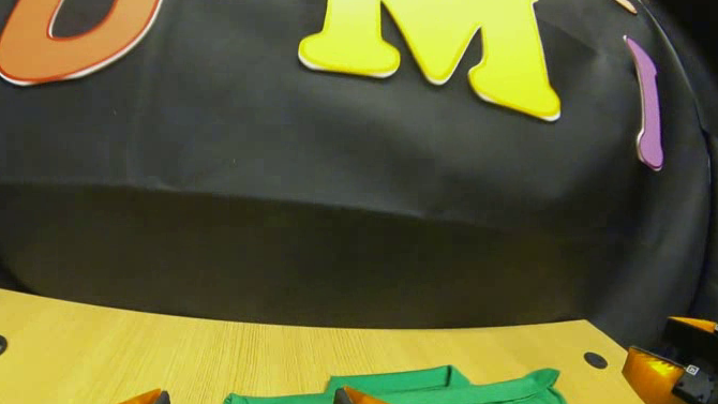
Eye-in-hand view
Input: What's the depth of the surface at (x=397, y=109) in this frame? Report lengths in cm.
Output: 35.1
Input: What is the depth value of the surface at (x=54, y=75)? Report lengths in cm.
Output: 25.8
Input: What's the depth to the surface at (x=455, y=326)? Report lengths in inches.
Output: 17.4
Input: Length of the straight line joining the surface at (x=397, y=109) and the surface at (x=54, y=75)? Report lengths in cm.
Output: 39.3
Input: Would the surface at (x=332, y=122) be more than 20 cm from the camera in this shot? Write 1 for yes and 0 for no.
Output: 1
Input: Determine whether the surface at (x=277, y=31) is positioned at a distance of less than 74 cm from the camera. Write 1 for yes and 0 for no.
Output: 1
